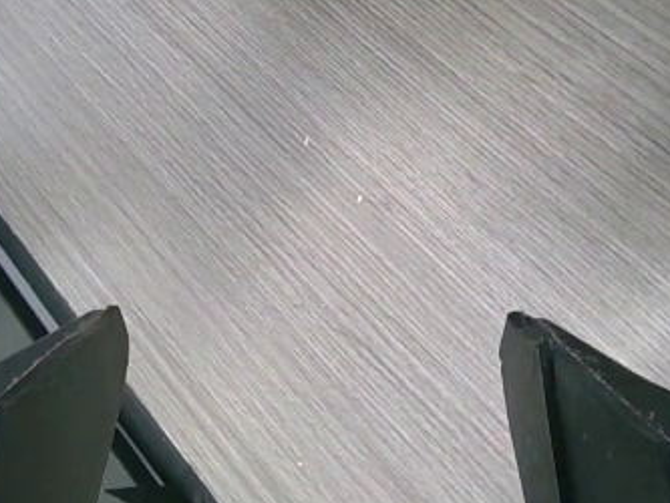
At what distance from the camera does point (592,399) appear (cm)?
Approx. 10.7cm.
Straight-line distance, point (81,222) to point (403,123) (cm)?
Approx. 20.4cm.
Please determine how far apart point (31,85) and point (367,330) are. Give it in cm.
Approx. 24.3cm.
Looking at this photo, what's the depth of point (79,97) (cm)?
Approx. 40.9cm.
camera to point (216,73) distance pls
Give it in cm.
Approx. 35.3cm.
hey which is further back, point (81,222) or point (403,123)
Point (81,222).
